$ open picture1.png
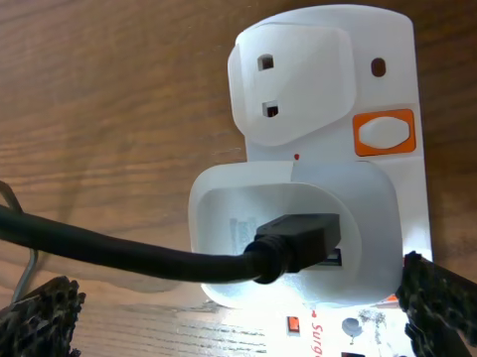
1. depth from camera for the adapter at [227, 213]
roughly 10.2 cm
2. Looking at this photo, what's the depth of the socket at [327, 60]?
roughly 11.5 cm
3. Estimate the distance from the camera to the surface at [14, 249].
roughly 22.9 cm
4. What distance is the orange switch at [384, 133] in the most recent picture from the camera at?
roughly 11.6 cm
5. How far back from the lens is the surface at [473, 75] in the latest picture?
roughly 12.5 cm
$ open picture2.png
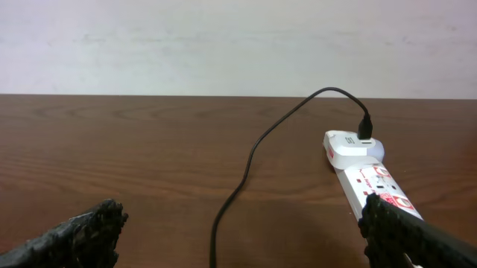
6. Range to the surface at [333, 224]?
roughly 28.3 cm
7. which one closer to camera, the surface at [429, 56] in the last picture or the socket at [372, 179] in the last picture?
the socket at [372, 179] in the last picture
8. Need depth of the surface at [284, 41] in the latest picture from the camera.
roughly 54.8 cm
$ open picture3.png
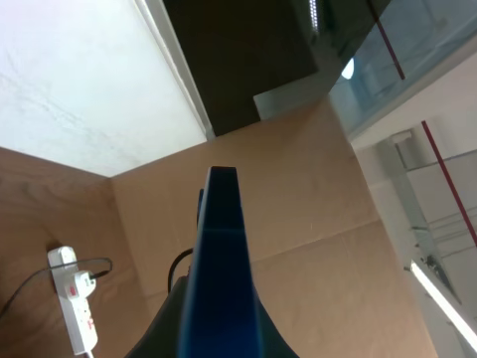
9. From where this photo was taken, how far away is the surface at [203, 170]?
roughly 103.3 cm
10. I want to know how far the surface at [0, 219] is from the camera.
roughly 51.4 cm
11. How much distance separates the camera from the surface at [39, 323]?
roughly 52.4 cm
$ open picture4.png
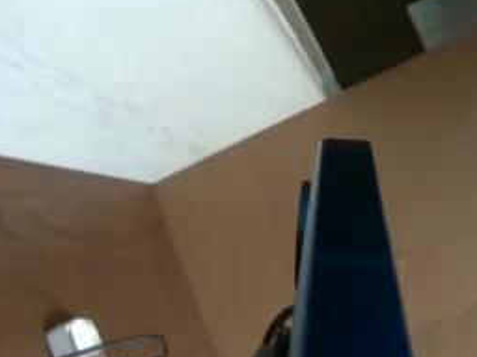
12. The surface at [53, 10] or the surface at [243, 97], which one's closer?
the surface at [53, 10]
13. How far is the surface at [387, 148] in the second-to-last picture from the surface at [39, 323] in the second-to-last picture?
roughly 344.2 cm
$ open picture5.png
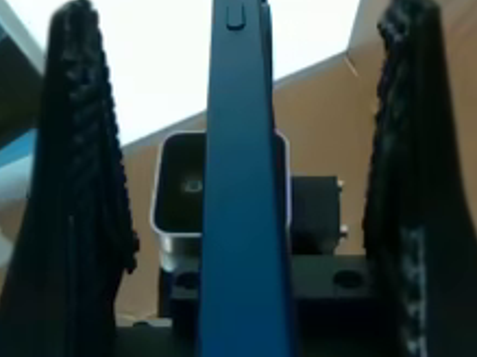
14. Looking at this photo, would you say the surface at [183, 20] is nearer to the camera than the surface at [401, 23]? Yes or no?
no
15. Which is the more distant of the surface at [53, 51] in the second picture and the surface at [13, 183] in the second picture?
the surface at [53, 51] in the second picture
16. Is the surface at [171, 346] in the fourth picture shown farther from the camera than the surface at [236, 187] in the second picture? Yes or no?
yes
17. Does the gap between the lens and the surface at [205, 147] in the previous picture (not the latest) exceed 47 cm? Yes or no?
yes
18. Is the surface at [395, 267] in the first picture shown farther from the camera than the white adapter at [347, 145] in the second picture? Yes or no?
no
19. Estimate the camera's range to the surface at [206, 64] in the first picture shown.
roughly 16.4 cm
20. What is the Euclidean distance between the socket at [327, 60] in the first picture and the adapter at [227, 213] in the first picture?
roughly 6.4 cm
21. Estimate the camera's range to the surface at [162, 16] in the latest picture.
roughly 68.0 cm
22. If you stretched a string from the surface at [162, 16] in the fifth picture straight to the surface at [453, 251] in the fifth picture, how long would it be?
roughly 59.9 cm
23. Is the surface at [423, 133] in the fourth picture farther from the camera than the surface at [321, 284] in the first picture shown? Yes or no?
yes
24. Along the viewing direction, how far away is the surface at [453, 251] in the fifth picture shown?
roughly 11.6 cm
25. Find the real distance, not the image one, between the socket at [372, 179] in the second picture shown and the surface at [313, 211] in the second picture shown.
roughly 8.9 cm
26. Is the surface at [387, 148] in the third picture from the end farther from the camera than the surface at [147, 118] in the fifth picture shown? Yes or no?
yes
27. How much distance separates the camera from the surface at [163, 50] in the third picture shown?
roughly 47.3 cm
